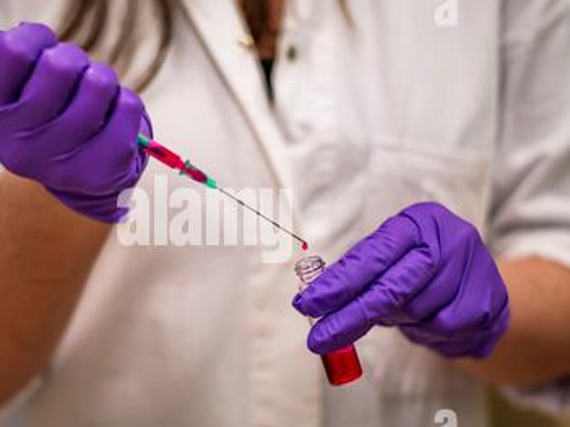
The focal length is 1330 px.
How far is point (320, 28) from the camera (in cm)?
74.7
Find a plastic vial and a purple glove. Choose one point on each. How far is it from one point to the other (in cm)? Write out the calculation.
Plastic vial: at (336, 359), depth ≈ 64.0 cm
Purple glove: at (411, 288), depth ≈ 63.7 cm
Gap in the image plane ≈ 4.9 cm
Depth gap = 64.0 - 63.7 = 0.3 cm
Total distance = sqrt(gap in the image plane^2 + depth gap^2) = sqrt(4.9^2 + 0.3^2) = 4.9 cm
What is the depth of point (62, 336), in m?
0.75
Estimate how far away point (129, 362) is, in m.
0.75
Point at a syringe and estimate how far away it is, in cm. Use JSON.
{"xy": [187, 168], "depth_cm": 64.2}
